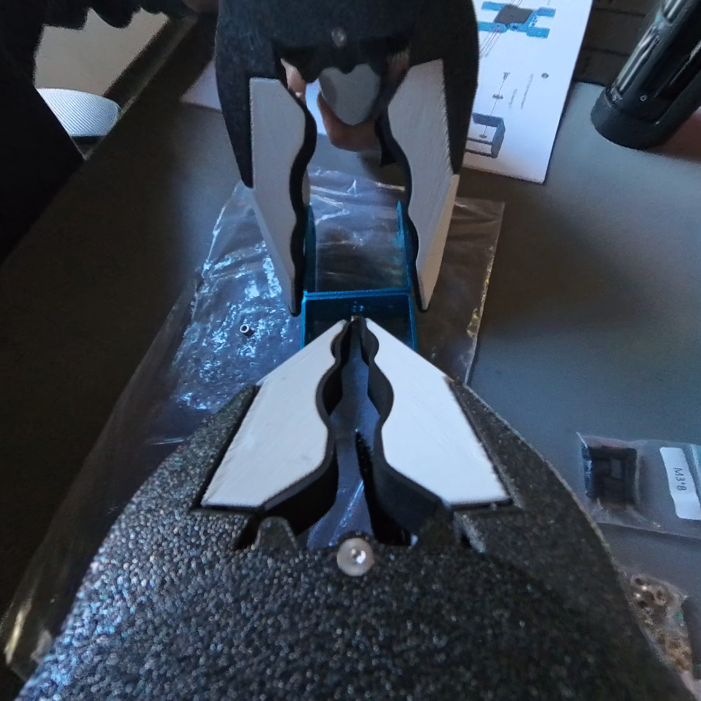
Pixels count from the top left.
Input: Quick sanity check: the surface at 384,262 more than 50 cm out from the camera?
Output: nope
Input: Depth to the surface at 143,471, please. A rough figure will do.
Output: 16 cm
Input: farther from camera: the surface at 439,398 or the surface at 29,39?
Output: the surface at 29,39
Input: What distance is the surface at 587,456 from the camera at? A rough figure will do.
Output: 15 cm
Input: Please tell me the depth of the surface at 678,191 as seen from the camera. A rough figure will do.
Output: 20 cm
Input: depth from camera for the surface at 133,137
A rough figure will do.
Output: 26 cm
